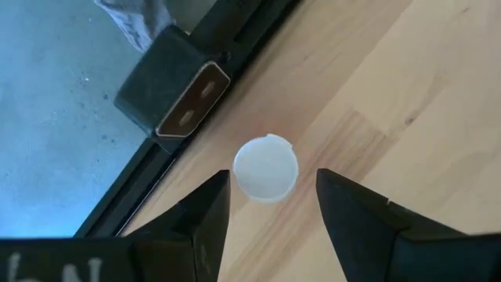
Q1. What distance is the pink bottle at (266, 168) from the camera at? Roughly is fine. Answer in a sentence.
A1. From where the picture was taken, the pink bottle at (266, 168) is about 4 inches away.

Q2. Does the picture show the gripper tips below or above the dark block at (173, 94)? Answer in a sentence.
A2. In the picture, the gripper tips are below the dark block at (173, 94).

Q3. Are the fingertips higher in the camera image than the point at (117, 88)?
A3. No.

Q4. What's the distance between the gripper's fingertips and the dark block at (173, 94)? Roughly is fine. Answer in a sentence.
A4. Distance from the claw tips to the dark block at (173, 94) is estimated at 2 inches.

